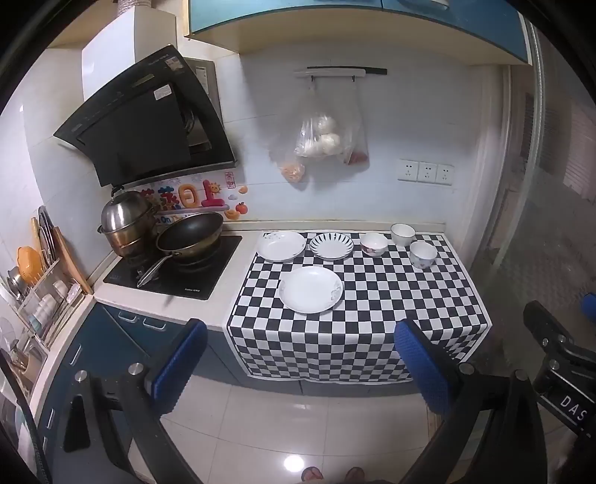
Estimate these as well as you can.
What distance is there between the spot at pixel [240, 82] and the spot at pixel [206, 315]? Use millimetres. ~875 millimetres.
Give the pixel coordinates of the stove. [175, 270]
What's the 3D distance the white bowl @ [402, 233] to the spot at pixel [197, 192]? Use millimetres. ~986 millimetres.
Give a pixel on the wok, and its distance along the optical axis in millimetres. [190, 235], 966 millimetres
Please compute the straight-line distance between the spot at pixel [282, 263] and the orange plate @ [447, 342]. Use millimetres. Orange plate not visible.
Where in the image can you see a black-and-white checkered cloth? [372, 298]
